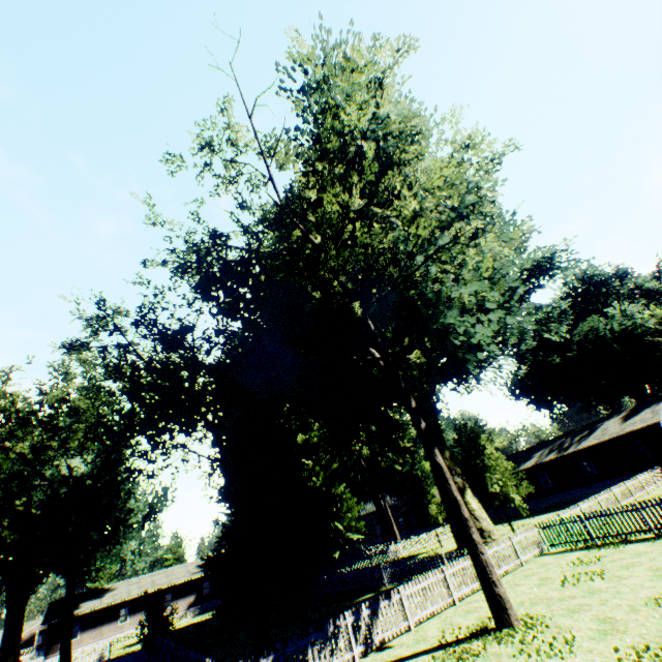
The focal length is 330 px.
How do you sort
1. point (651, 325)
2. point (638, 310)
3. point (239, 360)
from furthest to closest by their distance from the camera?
point (638, 310) > point (651, 325) > point (239, 360)

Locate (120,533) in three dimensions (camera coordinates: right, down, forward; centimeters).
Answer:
(-2436, 2341, 3831)

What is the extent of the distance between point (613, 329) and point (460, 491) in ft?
112

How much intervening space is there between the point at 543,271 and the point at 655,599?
1328 inches

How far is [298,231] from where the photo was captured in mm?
13633

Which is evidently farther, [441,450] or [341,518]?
[341,518]

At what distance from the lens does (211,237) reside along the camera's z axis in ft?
47.4

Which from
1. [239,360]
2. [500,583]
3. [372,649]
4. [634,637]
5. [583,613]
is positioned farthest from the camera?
[239,360]

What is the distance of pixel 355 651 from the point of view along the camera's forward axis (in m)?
10.9

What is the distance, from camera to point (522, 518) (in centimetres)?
3534

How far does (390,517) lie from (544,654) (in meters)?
48.1

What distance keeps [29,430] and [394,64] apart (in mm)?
33755

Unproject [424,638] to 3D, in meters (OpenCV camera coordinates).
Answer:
(3.08, 10.11, 10.88)

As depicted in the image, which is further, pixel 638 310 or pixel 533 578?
pixel 638 310

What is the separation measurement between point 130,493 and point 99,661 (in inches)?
569

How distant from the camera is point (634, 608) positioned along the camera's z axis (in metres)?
8.38

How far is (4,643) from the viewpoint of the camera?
3216cm

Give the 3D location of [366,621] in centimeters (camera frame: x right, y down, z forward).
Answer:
(126, 1020, 1164)

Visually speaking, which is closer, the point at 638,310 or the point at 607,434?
the point at 607,434

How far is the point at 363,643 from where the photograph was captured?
1120 cm

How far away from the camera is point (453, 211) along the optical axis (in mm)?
27969

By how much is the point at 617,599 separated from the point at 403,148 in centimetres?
1545

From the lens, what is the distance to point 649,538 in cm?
1388
